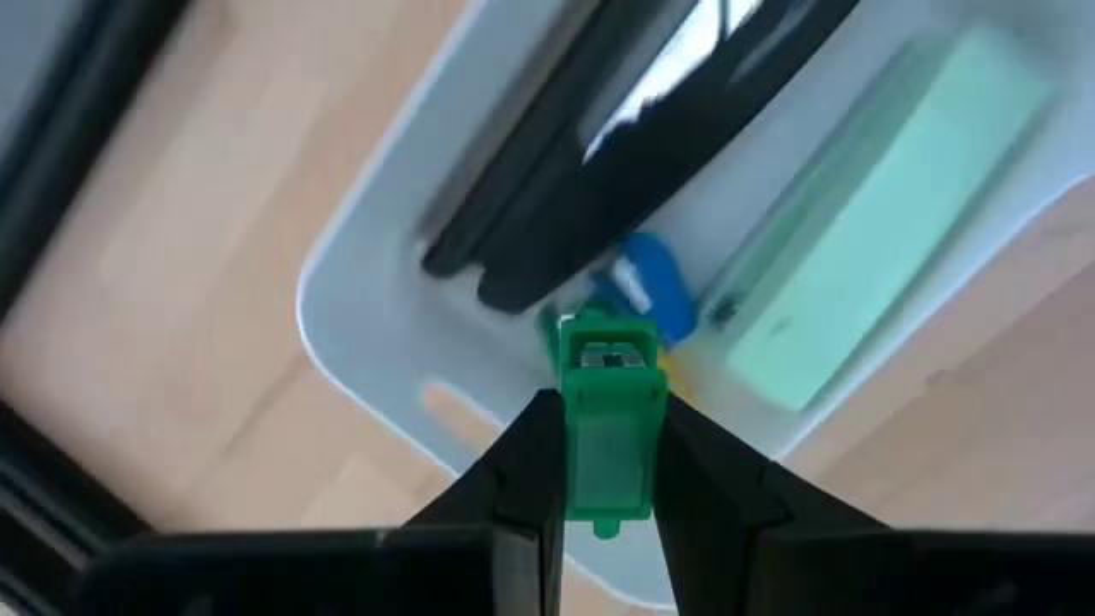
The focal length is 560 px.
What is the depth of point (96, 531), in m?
0.249
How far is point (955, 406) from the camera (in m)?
0.201
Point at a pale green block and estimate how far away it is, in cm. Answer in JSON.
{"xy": [864, 223], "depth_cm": 14.5}
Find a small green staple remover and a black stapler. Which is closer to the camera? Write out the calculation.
Small green staple remover: at (606, 420), depth ≈ 8.9 cm
Black stapler: at (633, 127), depth ≈ 15.8 cm
Depths: 8.9 < 15.8
Closer: small green staple remover
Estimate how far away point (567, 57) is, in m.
0.153
